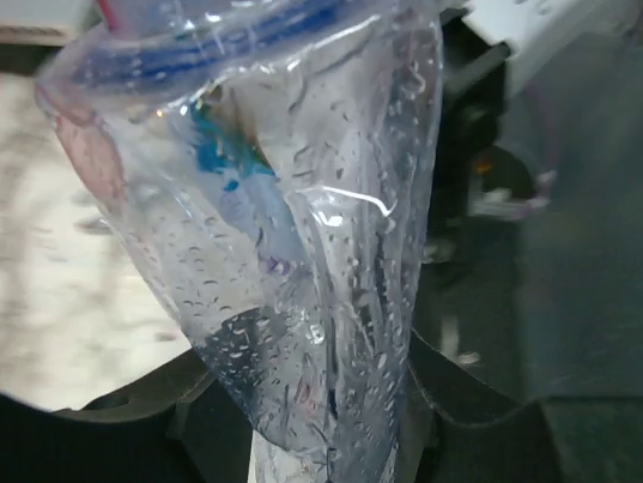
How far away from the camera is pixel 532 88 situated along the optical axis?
57.1 cm

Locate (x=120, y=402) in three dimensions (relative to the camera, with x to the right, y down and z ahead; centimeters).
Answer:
(-3.3, 2.6, 7.6)

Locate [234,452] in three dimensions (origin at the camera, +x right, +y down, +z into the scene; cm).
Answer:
(-1.9, 4.5, 9.9)

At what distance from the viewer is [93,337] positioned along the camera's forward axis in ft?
1.220

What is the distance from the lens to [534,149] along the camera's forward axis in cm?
51.3

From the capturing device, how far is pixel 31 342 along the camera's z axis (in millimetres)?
368

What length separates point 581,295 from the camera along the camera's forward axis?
41.1 centimetres

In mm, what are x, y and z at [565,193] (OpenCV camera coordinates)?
(256, -50, 480)

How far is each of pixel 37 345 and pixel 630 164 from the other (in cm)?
60.8

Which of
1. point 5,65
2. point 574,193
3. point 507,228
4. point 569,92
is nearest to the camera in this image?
point 507,228

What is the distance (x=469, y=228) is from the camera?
44.6cm

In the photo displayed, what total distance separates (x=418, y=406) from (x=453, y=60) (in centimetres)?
28.6

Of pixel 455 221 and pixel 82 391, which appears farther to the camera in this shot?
pixel 455 221

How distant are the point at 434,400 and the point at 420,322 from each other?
12.85 inches

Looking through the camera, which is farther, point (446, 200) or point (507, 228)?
point (507, 228)

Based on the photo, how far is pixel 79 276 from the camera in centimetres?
40.1

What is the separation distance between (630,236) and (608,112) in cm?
19.2

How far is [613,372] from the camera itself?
14.68 inches

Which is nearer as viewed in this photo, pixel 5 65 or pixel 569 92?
pixel 5 65

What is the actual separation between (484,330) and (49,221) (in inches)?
15.56

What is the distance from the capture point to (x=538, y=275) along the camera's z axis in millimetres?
422

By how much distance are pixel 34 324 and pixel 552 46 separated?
1.432 feet

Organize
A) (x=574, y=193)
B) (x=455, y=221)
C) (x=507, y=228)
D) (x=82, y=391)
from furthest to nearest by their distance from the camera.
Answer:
(x=574, y=193) > (x=507, y=228) > (x=455, y=221) > (x=82, y=391)
